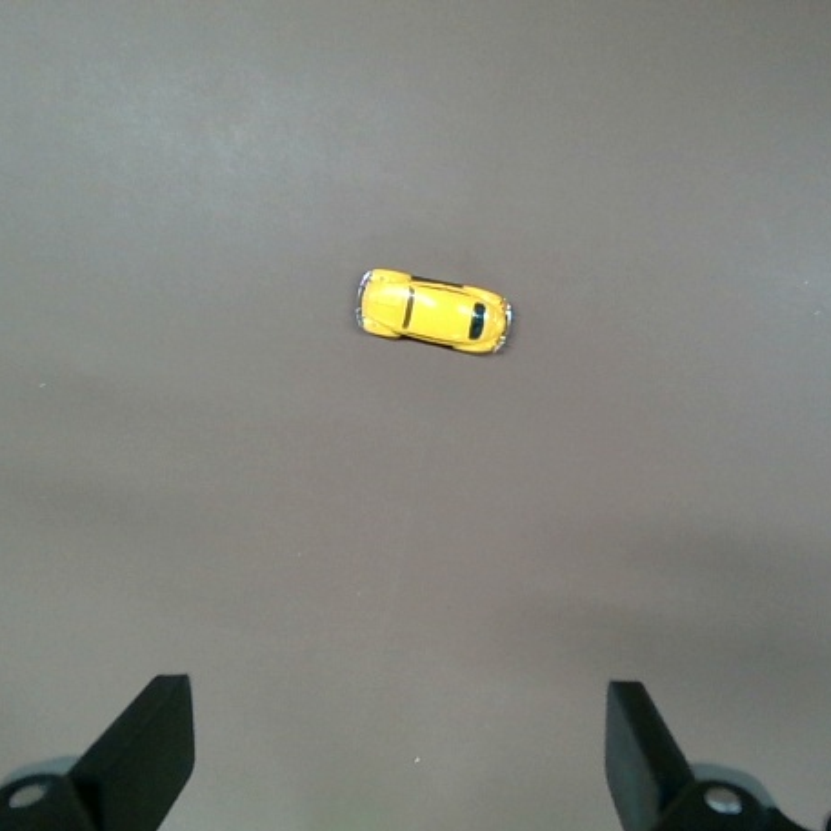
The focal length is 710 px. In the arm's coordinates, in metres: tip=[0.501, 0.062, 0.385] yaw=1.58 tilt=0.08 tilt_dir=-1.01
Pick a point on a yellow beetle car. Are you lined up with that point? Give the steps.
Yellow beetle car: at (400, 304)
Where the gripper would land: (467, 437)
Offset right in the image ≈ -0.044 m
Offset up in the image ≈ 0.100 m
Image right, in the arm's axes = (cos(yaw), sin(yaw)) = (cos(1.58), sin(1.58)) = (-0.009, 1.000)
Image up, in the arm's axes = (-sin(yaw), cos(yaw)) = (-1.000, -0.009)
Move = offset right × image right + offset up × image up = -0.044 × (-0.009, 1.000) + 0.100 × (-1.000, -0.009) = (-0.100, -0.045) m
Goal = tip + move = (0.501, 0.062) + (-0.100, -0.045) = (0.401, 0.017) m
Distance to move = √((-0.100)² + (-0.045)²) = 0.110 m
Lined up (within 0.02 m)? 0.110 ≥ 0.02, so no
